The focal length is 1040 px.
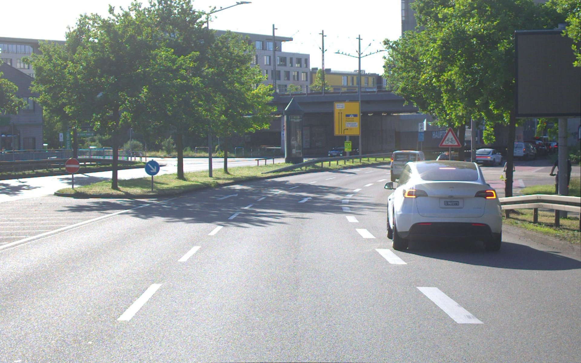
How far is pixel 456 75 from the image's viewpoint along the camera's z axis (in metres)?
31.8

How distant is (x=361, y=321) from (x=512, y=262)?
23.3 ft

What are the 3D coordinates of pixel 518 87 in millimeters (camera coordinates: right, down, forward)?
(6509, -2531, 29338)

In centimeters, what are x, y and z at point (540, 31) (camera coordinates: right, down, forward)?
(674, -389, 2770)

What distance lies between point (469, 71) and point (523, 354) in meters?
21.9

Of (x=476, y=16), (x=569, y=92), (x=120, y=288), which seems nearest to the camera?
(x=120, y=288)

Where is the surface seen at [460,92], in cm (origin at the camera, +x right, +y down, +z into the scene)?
(536, -264, 3229)

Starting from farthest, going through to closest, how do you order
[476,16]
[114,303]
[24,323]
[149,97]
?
[149,97] → [476,16] → [114,303] → [24,323]

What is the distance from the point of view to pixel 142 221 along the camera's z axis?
86.2 feet

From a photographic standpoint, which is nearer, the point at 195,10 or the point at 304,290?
the point at 304,290

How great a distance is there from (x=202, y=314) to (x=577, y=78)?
56.3 ft

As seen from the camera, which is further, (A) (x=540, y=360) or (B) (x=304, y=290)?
(B) (x=304, y=290)

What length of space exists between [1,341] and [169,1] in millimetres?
45544

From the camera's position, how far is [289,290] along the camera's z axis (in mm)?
12803

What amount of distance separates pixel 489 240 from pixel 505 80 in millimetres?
11695

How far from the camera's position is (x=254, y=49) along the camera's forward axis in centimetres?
5548

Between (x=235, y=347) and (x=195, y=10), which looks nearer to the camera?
(x=235, y=347)

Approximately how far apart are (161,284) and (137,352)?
4707 millimetres

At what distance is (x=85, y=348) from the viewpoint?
8.57m

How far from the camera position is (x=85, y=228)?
23.3 meters

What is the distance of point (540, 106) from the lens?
25.6 m

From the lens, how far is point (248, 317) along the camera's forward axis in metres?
10.5

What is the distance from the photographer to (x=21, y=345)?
8769 millimetres
